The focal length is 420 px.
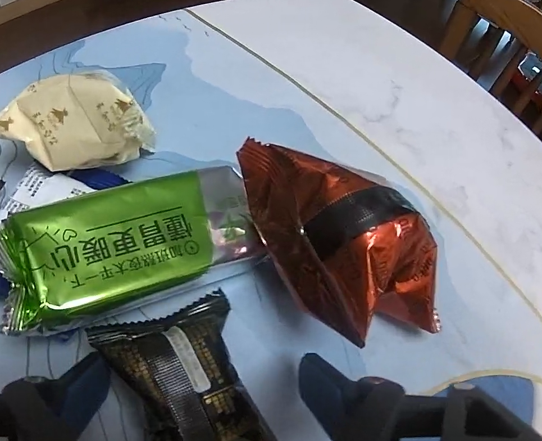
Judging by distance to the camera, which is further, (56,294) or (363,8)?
(363,8)

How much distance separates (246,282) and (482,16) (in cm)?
71.2

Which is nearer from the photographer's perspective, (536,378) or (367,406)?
(367,406)

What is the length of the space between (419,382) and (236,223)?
0.114m

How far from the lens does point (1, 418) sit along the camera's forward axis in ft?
0.223

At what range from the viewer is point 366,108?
0.282m

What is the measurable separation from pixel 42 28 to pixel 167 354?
5.770 ft

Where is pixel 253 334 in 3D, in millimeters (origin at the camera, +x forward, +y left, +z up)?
(175, 7, -48)

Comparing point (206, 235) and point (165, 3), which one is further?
point (165, 3)

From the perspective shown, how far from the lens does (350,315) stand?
0.465 ft

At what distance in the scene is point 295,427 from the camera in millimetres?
157

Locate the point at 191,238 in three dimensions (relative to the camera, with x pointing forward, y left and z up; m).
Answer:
(0.162, 0.031, -0.007)

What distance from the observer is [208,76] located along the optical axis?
0.865 feet

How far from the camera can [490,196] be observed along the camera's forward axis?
0.267m

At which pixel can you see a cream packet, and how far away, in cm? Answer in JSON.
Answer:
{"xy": [74, 126], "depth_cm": 15.7}

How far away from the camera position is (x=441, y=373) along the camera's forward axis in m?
0.186

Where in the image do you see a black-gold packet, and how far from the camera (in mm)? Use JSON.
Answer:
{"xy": [193, 396], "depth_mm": 128}

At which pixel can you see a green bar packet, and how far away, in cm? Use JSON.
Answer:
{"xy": [109, 250], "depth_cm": 14.5}

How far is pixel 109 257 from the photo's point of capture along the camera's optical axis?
0.144 metres

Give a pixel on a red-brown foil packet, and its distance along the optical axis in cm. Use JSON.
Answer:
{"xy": [339, 234], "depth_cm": 14.5}

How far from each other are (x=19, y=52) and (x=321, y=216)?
162.2 cm
